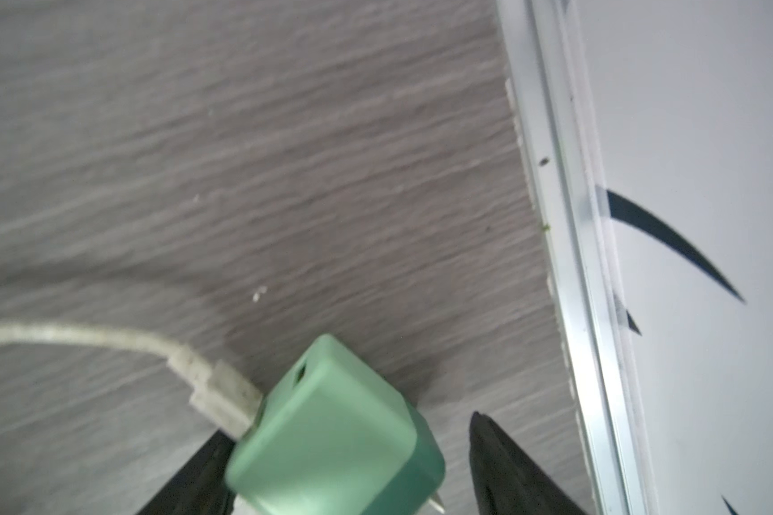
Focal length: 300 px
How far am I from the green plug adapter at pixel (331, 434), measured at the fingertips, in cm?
2.4cm
